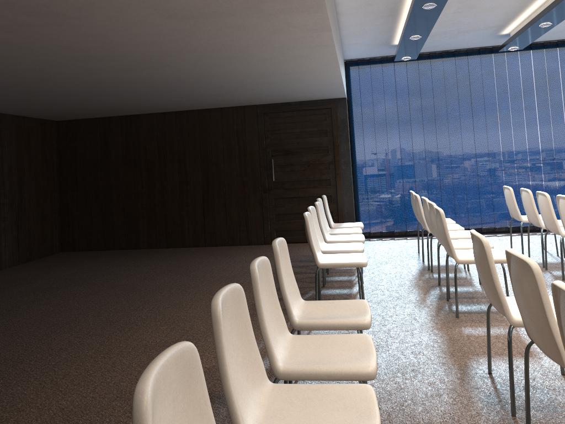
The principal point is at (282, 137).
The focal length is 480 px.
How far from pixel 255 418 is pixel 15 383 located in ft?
7.79

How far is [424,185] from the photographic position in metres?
8.28

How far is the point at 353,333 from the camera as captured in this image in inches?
149

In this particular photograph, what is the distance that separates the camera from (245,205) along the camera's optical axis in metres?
8.50

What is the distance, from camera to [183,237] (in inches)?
340

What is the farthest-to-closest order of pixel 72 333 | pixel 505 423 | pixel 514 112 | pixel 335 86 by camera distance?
pixel 514 112
pixel 335 86
pixel 72 333
pixel 505 423

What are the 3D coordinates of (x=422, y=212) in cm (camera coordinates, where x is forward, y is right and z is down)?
(588, 170, 92)

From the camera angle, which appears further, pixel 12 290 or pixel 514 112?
pixel 514 112

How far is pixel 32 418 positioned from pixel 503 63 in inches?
316

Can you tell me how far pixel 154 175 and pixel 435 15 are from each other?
18.6 feet

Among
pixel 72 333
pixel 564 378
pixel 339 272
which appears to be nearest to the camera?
pixel 564 378

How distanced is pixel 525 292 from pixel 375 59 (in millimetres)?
6794

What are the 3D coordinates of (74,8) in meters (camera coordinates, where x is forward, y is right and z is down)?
(3.19, -1.37, -0.85)

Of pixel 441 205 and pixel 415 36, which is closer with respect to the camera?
pixel 415 36

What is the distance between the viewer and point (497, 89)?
26.7ft

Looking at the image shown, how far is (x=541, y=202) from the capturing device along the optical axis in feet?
17.2

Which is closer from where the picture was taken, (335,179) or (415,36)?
(415,36)

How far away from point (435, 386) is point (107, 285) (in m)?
4.41

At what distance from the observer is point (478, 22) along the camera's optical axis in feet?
21.8

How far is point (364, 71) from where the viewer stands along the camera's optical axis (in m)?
8.53

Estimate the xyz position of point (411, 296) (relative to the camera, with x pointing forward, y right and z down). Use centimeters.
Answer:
(472, 126, 155)

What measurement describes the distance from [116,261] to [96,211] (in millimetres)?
1612

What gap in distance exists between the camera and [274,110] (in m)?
8.51
